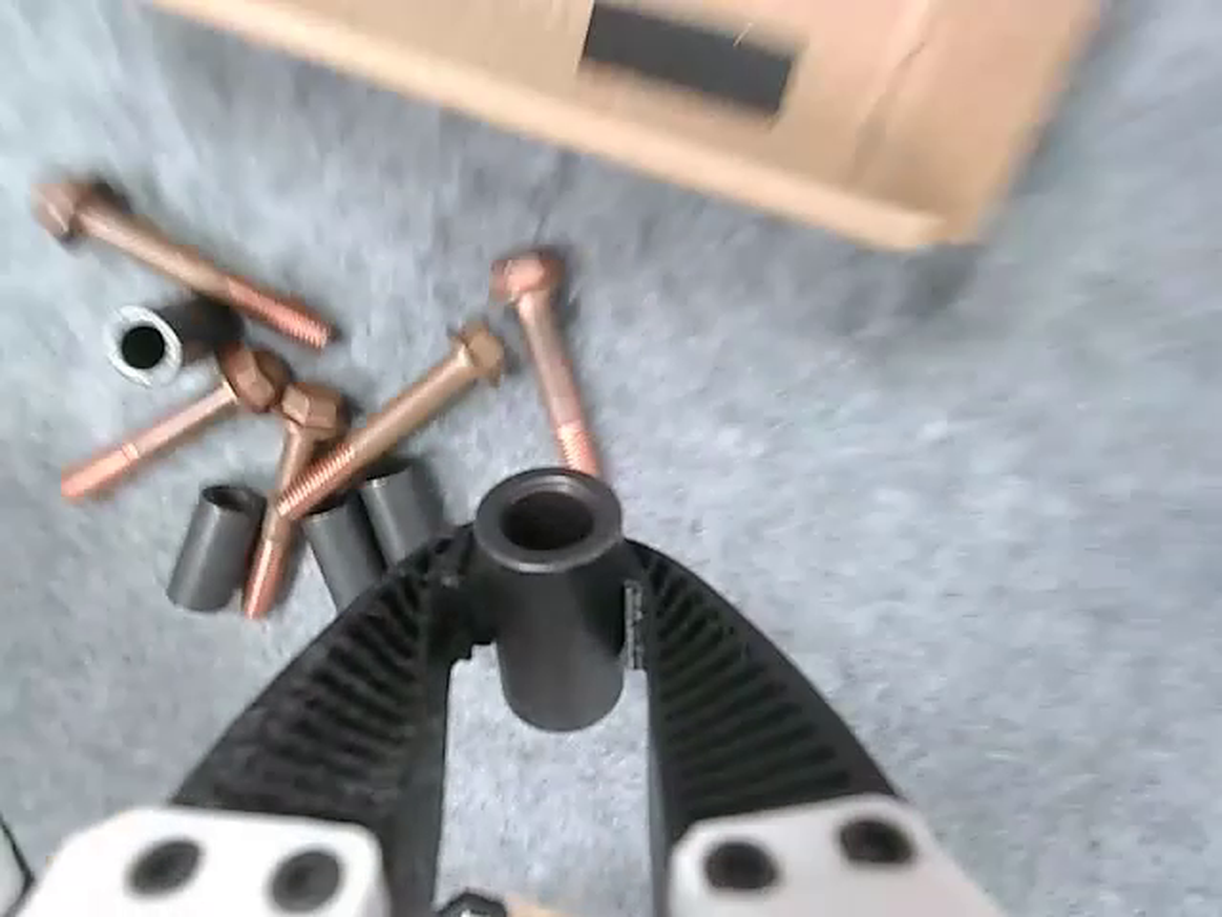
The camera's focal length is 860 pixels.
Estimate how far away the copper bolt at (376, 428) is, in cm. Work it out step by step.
Real span ~ 7.5 cm
Edge pixels: (277, 500), (499, 341)
Span in the image = sqrt((499 - 277)**2 + (500 - 341)**2) = 273 px
Distance from the camera = focal length * real span / span in the image = 860 * 7.5 / 273 = 23.6 cm
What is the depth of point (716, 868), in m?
0.077
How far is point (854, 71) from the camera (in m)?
0.207
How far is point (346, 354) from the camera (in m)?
0.232
